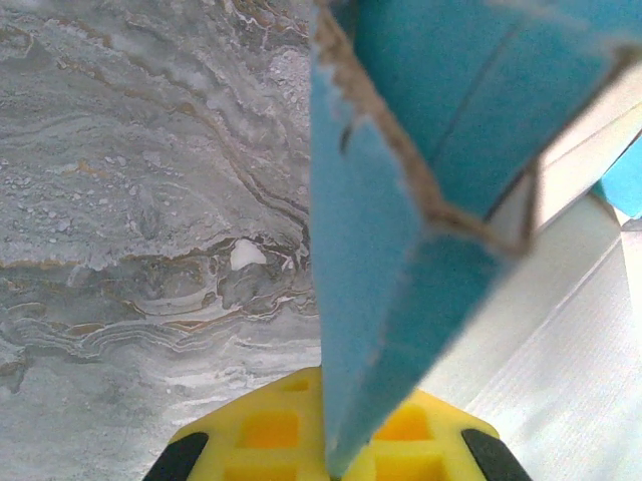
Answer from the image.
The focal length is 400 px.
- depth from camera for the surface at (165, 363)
In centimeters, please. Number only.
= 22.4
- depth from camera for the surface at (259, 159)
In centimeters, please. Number only.
= 24.2
- depth from camera for the surface at (92, 21)
In centimeters, please. Number only.
= 20.6
- depth from camera for the surface at (304, 35)
In centimeters, please. Number only.
= 25.1
- depth from camera for the surface at (27, 175)
In centimeters, please. Number only.
= 19.7
